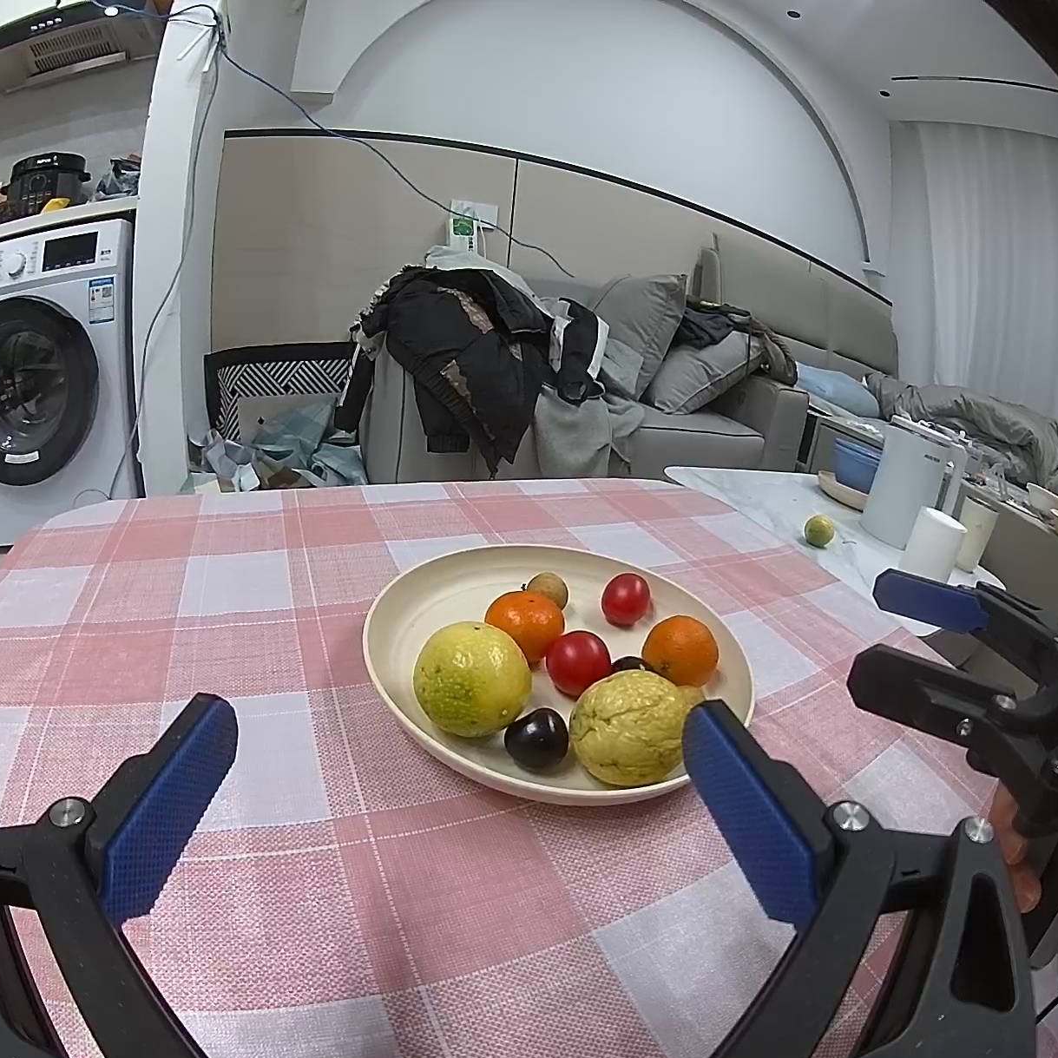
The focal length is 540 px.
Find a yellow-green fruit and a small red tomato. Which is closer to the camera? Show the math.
Yellow-green fruit: at (469, 667), depth ~ 20.1 cm
Small red tomato: at (575, 660), depth ~ 23.9 cm
Comparison: 20.1 < 23.9
Closer: yellow-green fruit
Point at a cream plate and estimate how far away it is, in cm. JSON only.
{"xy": [450, 589], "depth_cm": 31.3}
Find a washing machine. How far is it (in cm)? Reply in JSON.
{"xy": [30, 315], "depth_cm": 84.9}
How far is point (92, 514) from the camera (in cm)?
38.5
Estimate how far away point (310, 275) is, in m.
1.551
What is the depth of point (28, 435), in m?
0.987
